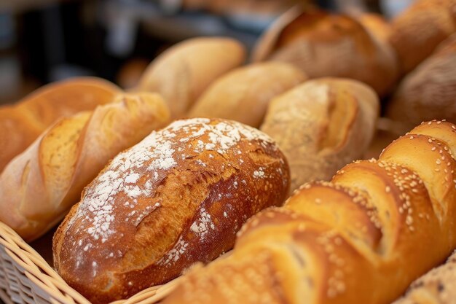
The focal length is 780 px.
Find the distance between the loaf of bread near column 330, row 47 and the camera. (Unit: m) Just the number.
1.33

